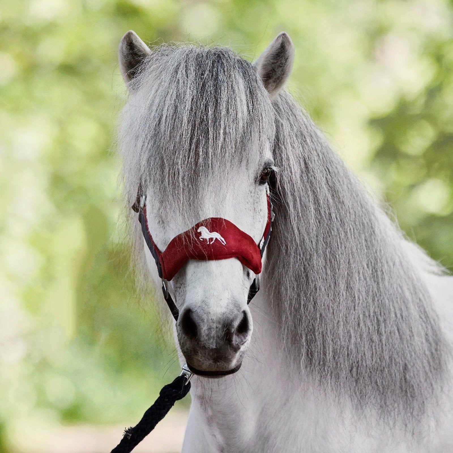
- I need the width of the red halter at pixel [205, 248]. (in mm) Tell me briefly.
- About 190 mm, judging by the image.
- What distance is the red halter at pixel [205, 248] from the camera at in mm? Tell me briefly.
- 1144 mm or so.
